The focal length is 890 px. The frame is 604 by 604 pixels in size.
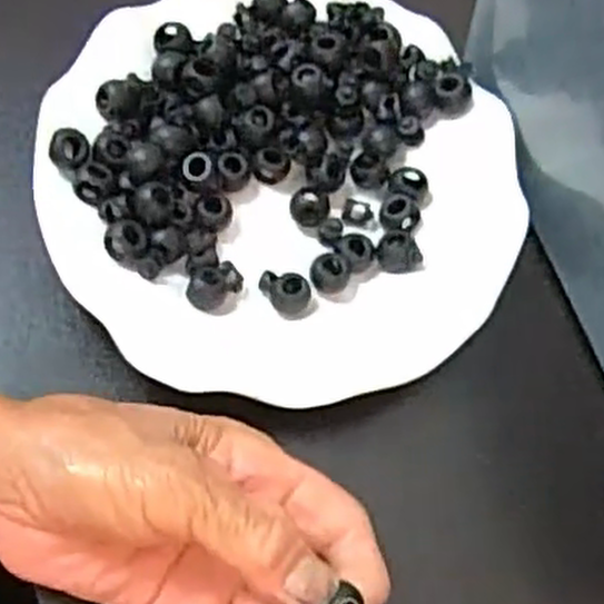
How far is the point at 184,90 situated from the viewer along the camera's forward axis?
0.353m

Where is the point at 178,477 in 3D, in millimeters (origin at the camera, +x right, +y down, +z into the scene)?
(-35, 50, 247)

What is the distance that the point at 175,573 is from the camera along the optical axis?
0.279 metres

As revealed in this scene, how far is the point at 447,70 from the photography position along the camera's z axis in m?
0.377

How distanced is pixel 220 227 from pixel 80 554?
138mm

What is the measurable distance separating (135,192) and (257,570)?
0.150 metres

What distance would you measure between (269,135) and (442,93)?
0.072m

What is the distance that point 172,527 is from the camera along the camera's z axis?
0.247m

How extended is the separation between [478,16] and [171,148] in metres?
0.135

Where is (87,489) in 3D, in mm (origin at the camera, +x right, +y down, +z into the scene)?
(-62, 54, 248)

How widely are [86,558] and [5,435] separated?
4.6 centimetres

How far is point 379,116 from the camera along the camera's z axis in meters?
0.372

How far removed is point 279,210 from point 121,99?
0.076 meters

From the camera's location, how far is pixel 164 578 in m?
0.279

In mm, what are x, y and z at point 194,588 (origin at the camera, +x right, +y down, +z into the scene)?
(-35, 92, 279)

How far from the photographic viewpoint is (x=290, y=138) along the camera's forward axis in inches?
14.24

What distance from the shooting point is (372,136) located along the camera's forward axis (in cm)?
37.1

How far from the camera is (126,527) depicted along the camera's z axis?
9.69 inches

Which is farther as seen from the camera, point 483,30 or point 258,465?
point 483,30
